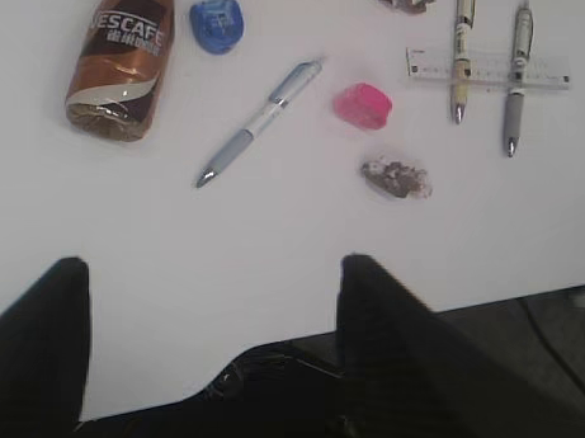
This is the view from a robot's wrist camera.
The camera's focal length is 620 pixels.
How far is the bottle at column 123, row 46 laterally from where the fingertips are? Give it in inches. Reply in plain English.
The horizontal offset in the image from the tool tip to the bottle at column 123, row 46 is 2.2 in left.
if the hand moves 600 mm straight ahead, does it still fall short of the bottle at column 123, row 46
no
